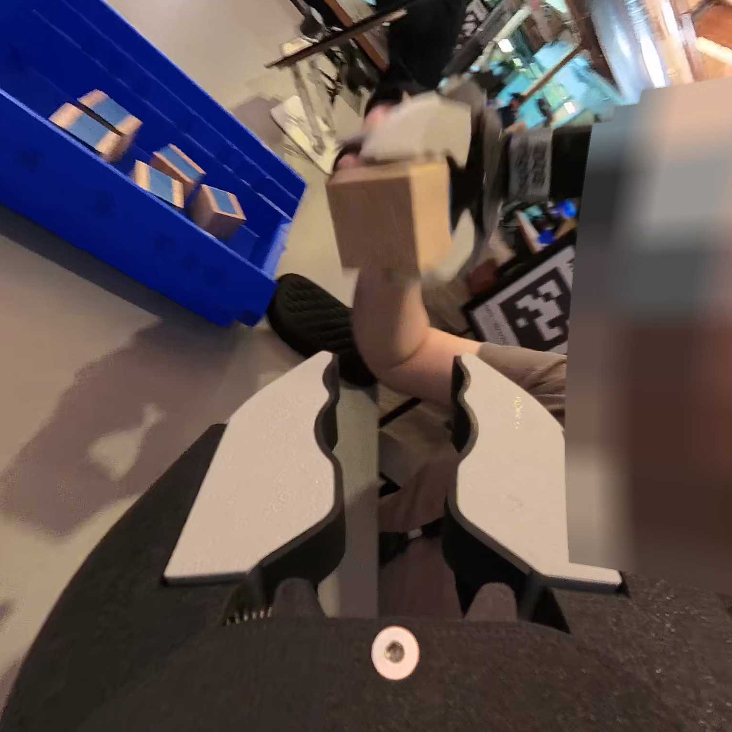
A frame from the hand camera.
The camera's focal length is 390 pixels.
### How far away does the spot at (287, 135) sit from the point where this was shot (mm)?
Approx. 861 millimeters

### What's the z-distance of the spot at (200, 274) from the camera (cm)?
Approx. 37.3 centimeters

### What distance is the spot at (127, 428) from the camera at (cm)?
Approx. 31.9 centimeters

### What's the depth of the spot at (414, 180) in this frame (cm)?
Approx. 14.1 centimeters

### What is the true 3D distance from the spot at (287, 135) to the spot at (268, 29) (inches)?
Approx. 18.3 inches

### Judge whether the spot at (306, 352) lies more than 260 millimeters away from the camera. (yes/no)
Yes

